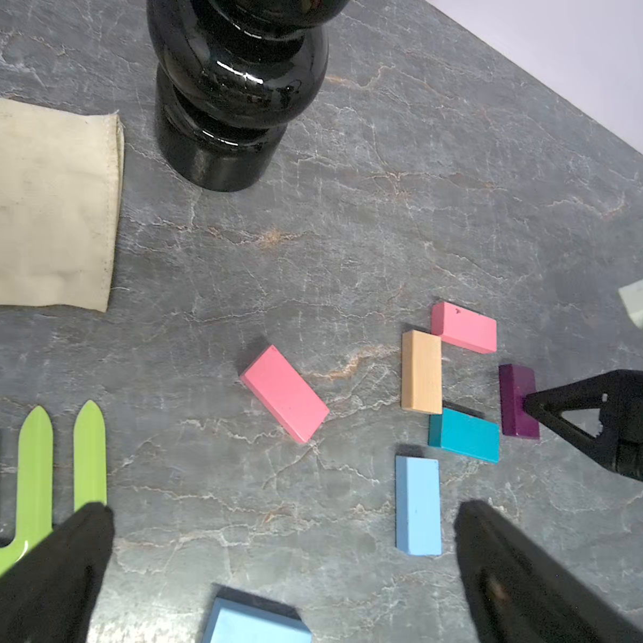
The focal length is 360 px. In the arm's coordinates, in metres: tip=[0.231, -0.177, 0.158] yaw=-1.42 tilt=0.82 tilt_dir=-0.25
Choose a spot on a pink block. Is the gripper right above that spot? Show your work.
Pink block: pixel (270, 376)
Going straight down, the gripper lands at: (186, 464)
Error right in the image ≈ 0.049 m
Error up in the image ≈ 0.051 m
Image right, in the arm's axes = (cos(yaw), sin(yaw)) = (cos(-1.42), sin(-1.42)) = (0.150, -0.989)
Image up, in the arm's axes = (-sin(yaw), cos(yaw)) = (0.989, 0.150)
Move = error right × image right + error up × image up = 0.049 × (0.150, -0.989) + 0.051 × (0.989, 0.150) = (0.058, -0.041) m
Goal = tip + move = (0.231, -0.177) + (0.058, -0.041) = (0.289, -0.218) m
Length of the move = √(0.058² + (-0.041)²) = 0.071 m
Lined up (within 0.02 m)? 0.071 ≥ 0.02, so no
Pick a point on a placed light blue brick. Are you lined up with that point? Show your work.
Placed light blue brick: pixel (420, 534)
Going straight down, the gripper lands at: (186, 464)
Error right in the image ≈ 0.162 m
Error up in the image ≈ -0.049 m
Image right, in the arm's axes = (cos(yaw), sin(yaw)) = (cos(-1.42), sin(-1.42)) = (0.150, -0.989)
Image up, in the arm's axes = (-sin(yaw), cos(yaw)) = (0.989, 0.150)
Move = error right × image right + error up × image up = 0.162 × (0.150, -0.989) + (-0.049) × (0.989, 0.150) = (-0.024, -0.168) m
Goal = tip + move = (0.231, -0.177) + (-0.024, -0.168) = (0.207, -0.345) m
Length of the move = √((-0.024)² + (-0.168)²) = 0.170 m
Lined up (within 0.02 m)? 0.170 ≥ 0.02, so no
